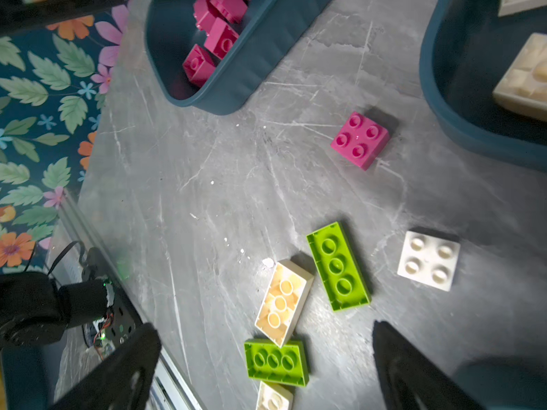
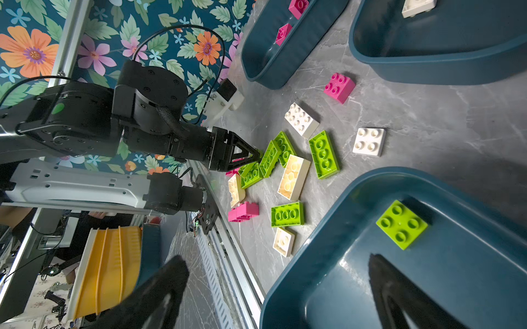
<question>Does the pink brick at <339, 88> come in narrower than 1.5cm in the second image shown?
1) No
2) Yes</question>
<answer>1</answer>
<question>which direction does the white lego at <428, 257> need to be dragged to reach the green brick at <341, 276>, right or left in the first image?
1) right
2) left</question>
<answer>2</answer>
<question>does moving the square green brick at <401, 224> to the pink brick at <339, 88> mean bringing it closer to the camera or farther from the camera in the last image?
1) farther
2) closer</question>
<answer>1</answer>
